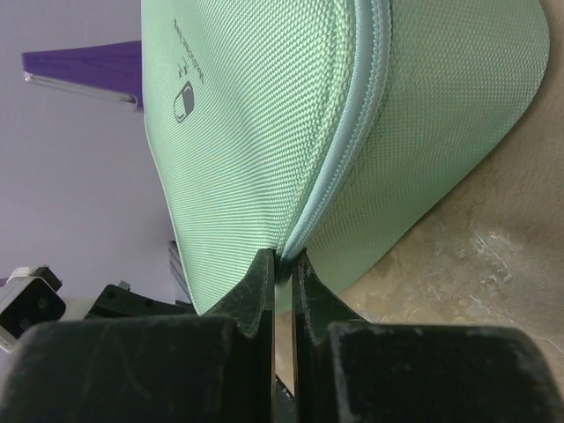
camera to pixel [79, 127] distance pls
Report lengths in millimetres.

622 millimetres

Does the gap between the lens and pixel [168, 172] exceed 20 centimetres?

yes

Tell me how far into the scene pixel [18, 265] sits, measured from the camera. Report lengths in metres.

0.628 metres

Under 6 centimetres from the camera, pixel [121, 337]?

yes

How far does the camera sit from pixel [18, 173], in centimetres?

59.5 centimetres

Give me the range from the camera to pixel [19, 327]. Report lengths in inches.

9.5 inches

